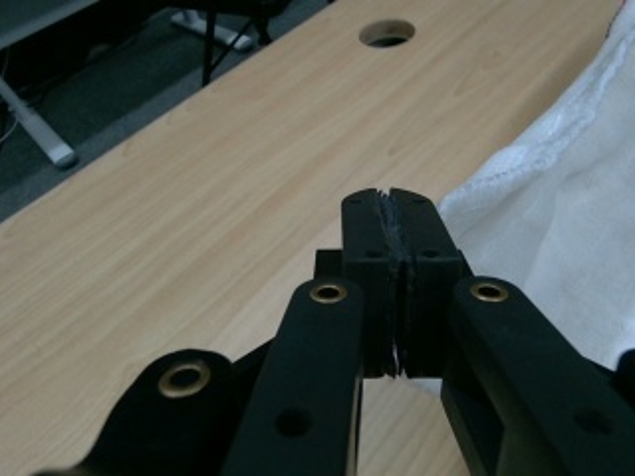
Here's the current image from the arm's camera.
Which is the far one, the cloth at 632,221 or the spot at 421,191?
the spot at 421,191
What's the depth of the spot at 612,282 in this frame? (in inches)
7.4 in
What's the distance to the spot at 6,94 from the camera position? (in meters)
1.582 m
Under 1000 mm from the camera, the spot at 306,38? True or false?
true
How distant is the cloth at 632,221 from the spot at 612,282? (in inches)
1.4 in
